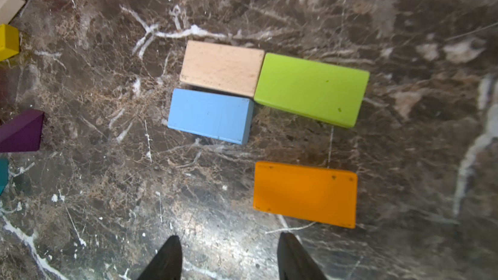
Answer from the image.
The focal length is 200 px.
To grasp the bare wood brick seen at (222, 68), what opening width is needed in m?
0.030
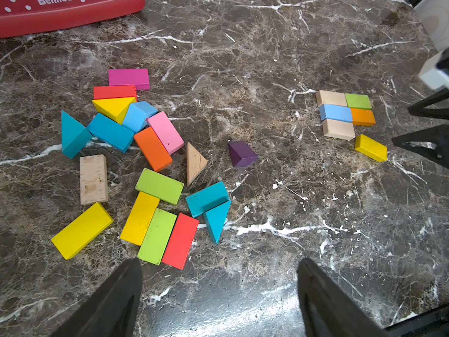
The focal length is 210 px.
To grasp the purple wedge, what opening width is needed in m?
0.037
